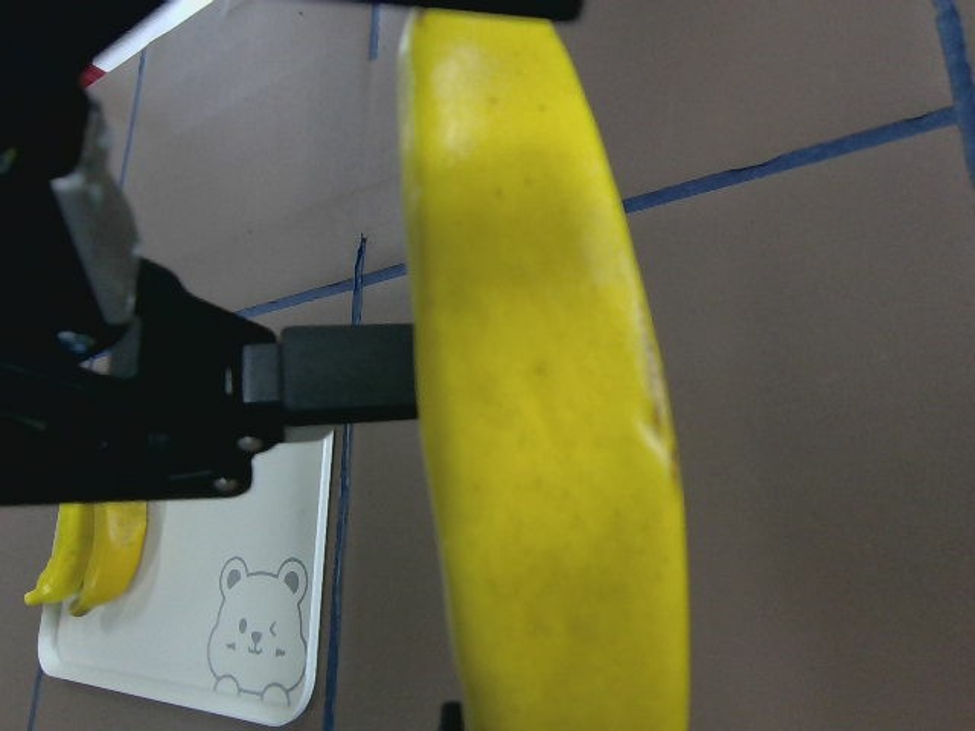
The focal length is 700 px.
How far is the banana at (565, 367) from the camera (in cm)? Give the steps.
Actual size ~ 4.3 cm
Edges: (417, 387), (659, 356)
Apparent size = sqrt((659 - 417)**2 + (387 - 356)**2) = 244 px
Depth = focal length * actual size / apparent size = 700 * 4.3 / 244 = 12.3 cm
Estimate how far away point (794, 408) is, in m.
0.346
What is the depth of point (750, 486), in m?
0.350
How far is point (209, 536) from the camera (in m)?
0.579
